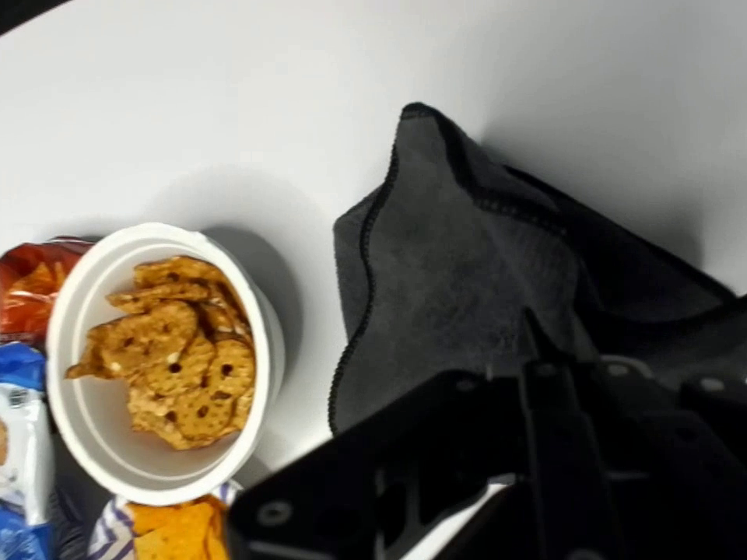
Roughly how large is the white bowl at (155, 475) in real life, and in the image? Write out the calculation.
Actual size ≈ 15.6 cm
Opposite edges: (107, 489), (211, 240)
Size in the image = √((211 - 107)² + (489 - 240)²) = 270 px
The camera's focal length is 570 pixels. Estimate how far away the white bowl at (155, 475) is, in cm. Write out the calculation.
Distance from the camera = focal length × actual size / size in the image = 570 × 15.6 / 270 = 32.9 cm
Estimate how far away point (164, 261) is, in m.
0.343
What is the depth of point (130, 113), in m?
0.404
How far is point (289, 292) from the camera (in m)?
0.362
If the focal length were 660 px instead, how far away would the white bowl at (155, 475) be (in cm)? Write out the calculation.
Distance from the camera = focal length × actual size / size in the image = 660 × 15.6 / 270 = 38.1 cm
